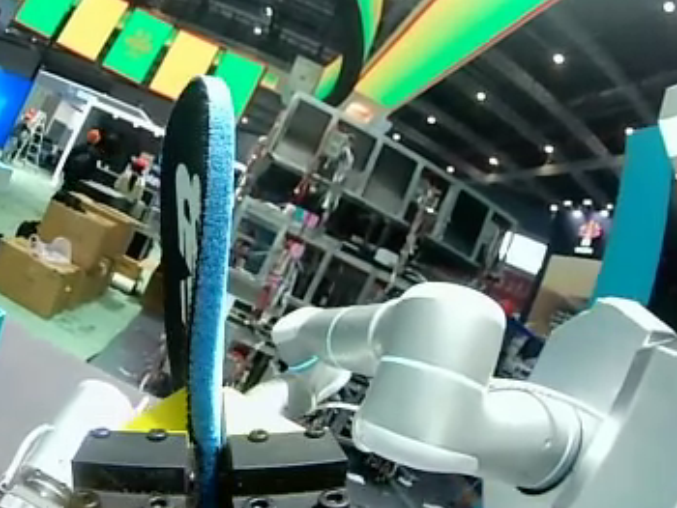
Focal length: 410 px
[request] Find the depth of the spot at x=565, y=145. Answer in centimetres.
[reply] 595.9 centimetres.
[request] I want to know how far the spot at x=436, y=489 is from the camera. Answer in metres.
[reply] 2.953 metres.
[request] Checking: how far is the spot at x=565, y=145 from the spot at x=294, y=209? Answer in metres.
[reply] 5.669 metres.
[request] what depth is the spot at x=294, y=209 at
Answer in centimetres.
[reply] 242.9 centimetres.
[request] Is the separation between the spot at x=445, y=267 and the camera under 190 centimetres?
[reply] No.
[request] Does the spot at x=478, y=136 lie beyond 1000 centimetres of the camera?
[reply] No.
